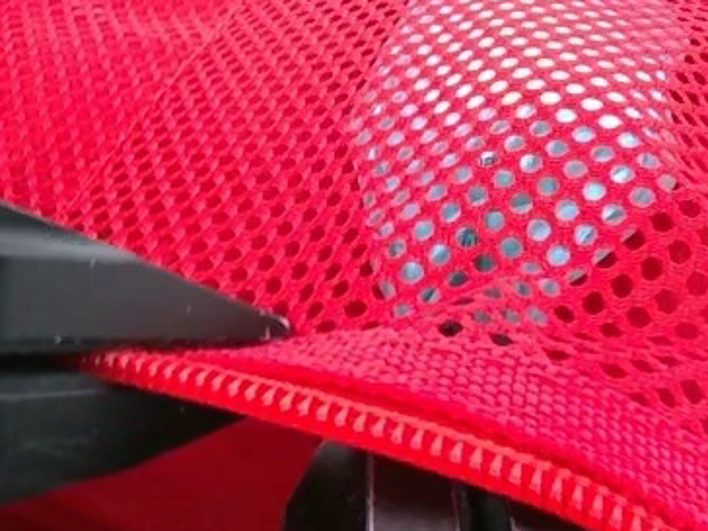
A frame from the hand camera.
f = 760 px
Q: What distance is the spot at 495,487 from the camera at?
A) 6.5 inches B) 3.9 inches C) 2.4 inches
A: C
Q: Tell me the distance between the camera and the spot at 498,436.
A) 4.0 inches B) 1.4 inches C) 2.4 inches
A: C
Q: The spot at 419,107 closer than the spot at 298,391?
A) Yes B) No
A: B
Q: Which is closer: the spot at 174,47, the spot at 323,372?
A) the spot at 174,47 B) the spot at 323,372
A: B
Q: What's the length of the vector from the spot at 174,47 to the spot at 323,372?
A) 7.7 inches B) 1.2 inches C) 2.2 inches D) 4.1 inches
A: D
